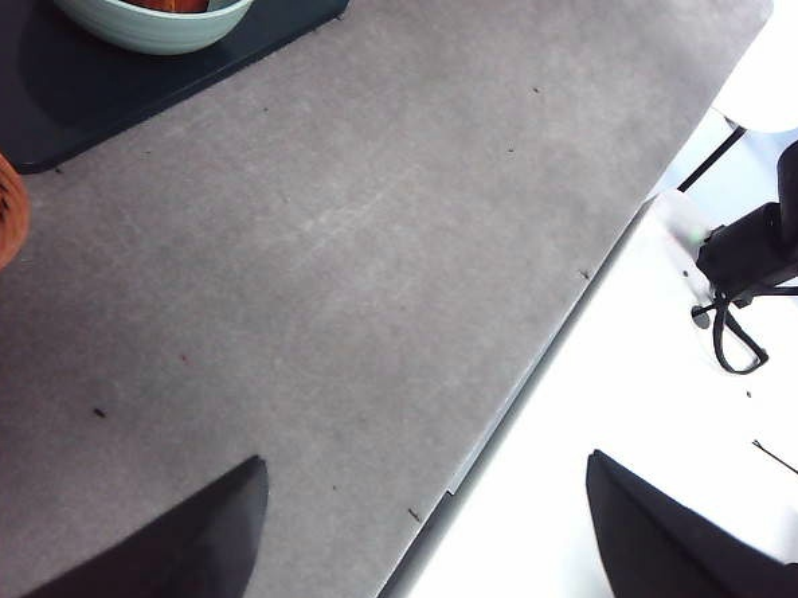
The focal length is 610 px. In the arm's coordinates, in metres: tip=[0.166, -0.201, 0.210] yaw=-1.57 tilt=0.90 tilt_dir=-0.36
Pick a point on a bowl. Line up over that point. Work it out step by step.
Bowl: at (133, 27)
Going straight down, the gripper lands at: (266, 561)
Gap right in the image ≈ -0.099 m
Gap up in the image ≈ 0.227 m
Image right, in the arm's axes = (cos(yaw), sin(yaw)) = (cos(-1.57), sin(-1.57)) = (0.001, -1.000)
Image up, in the arm's axes = (-sin(yaw), cos(yaw)) = (1.000, 0.001)
Move = gap right × image right + gap up × image up = -0.099 × (0.001, -1.000) + 0.227 × (1.000, 0.001) = (0.227, 0.099) m
New position = tip + move = (0.166, -0.201) + (0.227, 0.099) = (0.393, -0.102) m
Distance to move = √(0.227² + 0.099²) = 0.248 m
Lined up to begin with (within 0.02 m)? 0.248 ≥ 0.02, so no
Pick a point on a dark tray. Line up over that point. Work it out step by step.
Dark tray: at (65, 90)
Going straight down, the gripper lands at: (266, 561)
Gap right in the image ≈ -0.129 m
Gap up in the image ≈ 0.217 m
Image right, in the arm's axes = (cos(yaw), sin(yaw)) = (cos(-1.57), sin(-1.57)) = (0.001, -1.000)
Image up, in the arm's axes = (-sin(yaw), cos(yaw)) = (1.000, 0.001)
Move = gap right × image right + gap up × image up = -0.129 × (0.001, -1.000) + 0.217 × (1.000, 0.001) = (0.217, 0.129) m
New position = tip + move = (0.166, -0.201) + (0.217, 0.129) = (0.383, -0.072) m
Distance to move = √(0.217² + 0.129²) = 0.252 m
Lined up to begin with (within 0.02 m)? 0.252 ≥ 0.02, so no
